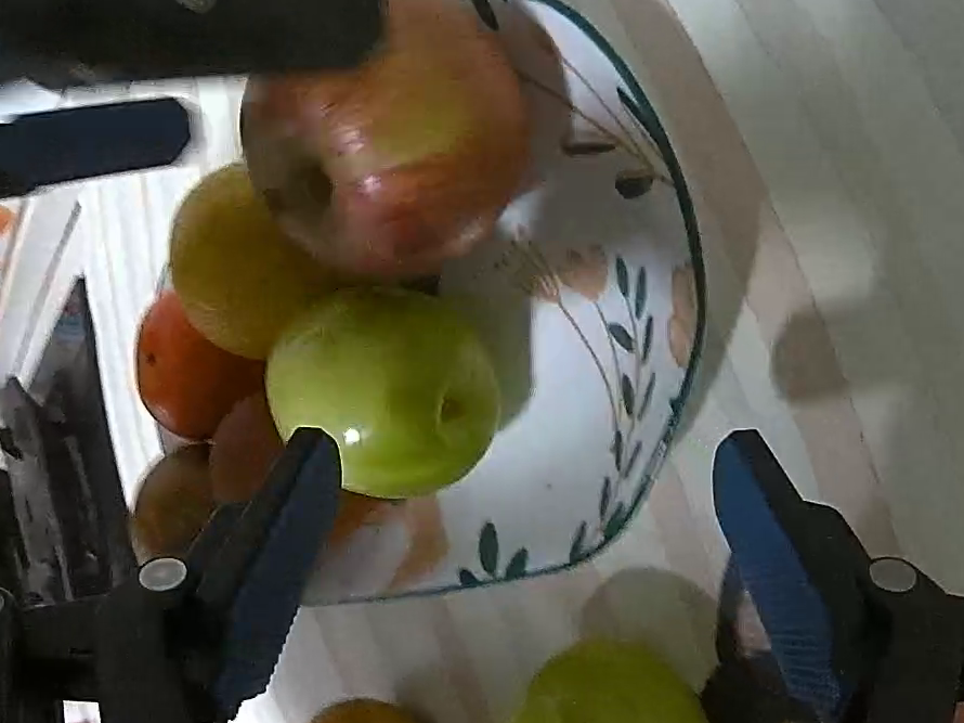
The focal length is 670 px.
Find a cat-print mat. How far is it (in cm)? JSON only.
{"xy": [789, 722], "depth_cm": 13.0}
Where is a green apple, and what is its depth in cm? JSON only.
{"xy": [381, 390], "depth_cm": 13.6}
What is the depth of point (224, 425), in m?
0.187
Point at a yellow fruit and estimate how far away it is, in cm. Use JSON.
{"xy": [232, 268], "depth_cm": 15.7}
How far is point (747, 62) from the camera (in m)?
0.142
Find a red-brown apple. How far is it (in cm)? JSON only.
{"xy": [388, 147], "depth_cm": 11.6}
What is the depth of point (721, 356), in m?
0.147
